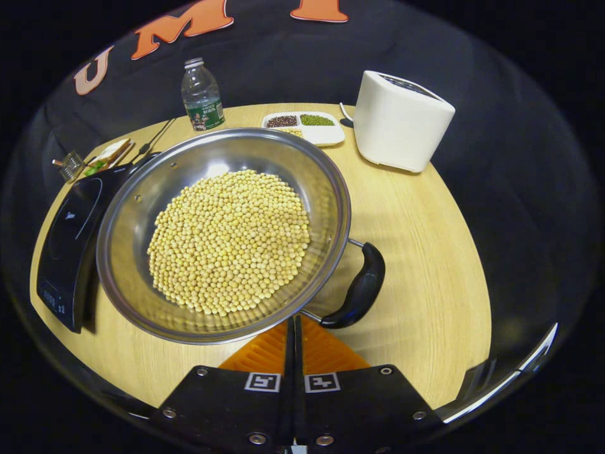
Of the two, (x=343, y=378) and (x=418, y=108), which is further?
(x=418, y=108)

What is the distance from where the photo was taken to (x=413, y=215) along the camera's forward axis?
28.8 centimetres

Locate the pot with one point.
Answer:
(223, 233)

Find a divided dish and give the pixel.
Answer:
(303, 126)

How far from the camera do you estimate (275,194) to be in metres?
0.242

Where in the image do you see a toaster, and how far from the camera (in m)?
(401, 120), 0.240 m

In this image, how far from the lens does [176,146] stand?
0.224 meters

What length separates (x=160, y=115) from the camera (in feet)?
1.690

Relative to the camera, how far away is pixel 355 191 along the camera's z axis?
1.002 ft

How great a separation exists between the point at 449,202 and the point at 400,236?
159 millimetres

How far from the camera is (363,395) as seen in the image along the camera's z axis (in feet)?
0.156

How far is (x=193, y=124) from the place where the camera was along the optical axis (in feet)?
0.922

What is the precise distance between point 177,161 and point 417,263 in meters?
0.355

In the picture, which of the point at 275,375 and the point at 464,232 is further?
the point at 464,232

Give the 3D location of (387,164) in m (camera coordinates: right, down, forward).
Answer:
(0.146, -0.123, 0.322)

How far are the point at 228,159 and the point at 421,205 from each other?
0.995ft

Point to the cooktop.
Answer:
(70, 239)

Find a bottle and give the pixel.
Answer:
(201, 96)

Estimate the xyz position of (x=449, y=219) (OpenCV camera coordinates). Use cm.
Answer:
(25.0, -2.1, 29.0)

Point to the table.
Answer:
(432,265)

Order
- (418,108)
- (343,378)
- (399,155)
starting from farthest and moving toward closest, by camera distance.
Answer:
(399,155) > (418,108) > (343,378)

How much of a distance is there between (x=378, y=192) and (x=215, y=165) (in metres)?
0.245

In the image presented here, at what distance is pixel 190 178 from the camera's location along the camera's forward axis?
249mm
